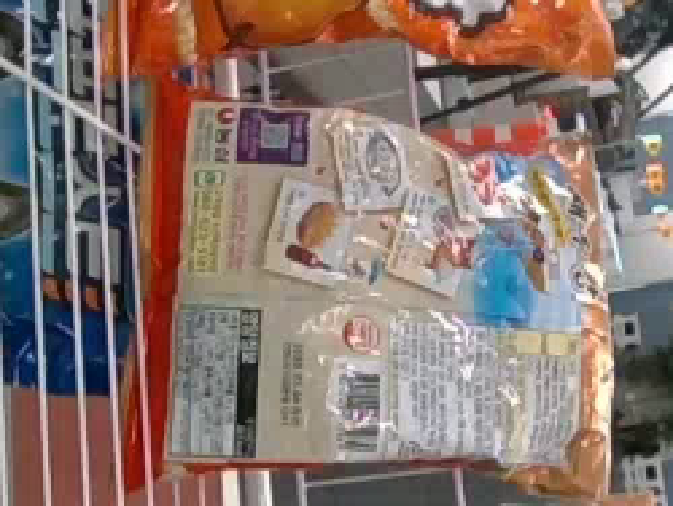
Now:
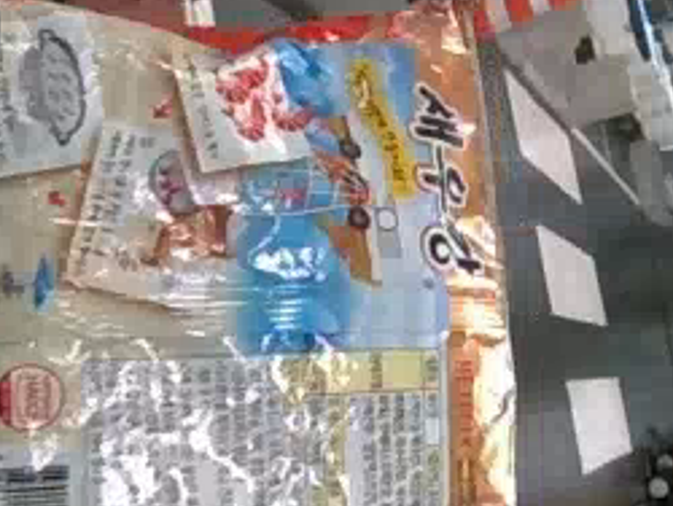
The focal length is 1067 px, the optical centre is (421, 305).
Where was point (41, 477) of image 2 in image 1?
[365, 379]
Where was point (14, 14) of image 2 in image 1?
[364, 122]
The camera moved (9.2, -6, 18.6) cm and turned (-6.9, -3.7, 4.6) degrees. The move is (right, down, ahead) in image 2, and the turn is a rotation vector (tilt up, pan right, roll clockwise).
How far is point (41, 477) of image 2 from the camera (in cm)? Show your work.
In image 1: (365, 379)
Lens distortion: small
With the camera's turn undone = (365, 379) rotated by (6.9, 3.7, -4.6) degrees = (435, 252)
Parallax in x = 435 - 41 = 394 px
Pixels from centre = 435 - 421 = 14 px
Depth = (focal length * move right - pixels from centre * move ahead) / parallax = (1067 * 9.2 - 14 * 18.6) / 394 = (9816.4 - 260.4) / 394 = 9556 / 394 = 24.3 cm
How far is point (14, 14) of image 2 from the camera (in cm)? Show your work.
In image 1: (364, 122)
Lens distortion: small
With the camera's turn undone = (364, 122) rotated by (6.9, 3.7, -4.6) degrees = (412, -11)
Parallax in x = 412 - 14 = 398 px
Pixels from centre = 412 - 421 = -9 px
Depth = (focal length * move right - pixels from centre * move ahead) / parallax = (1067 * 9.2 - (-9) * 18.6) / 398 = (9816.4 - (-167.4)) / 398 = 9983.8 / 398 = 25.1 cm
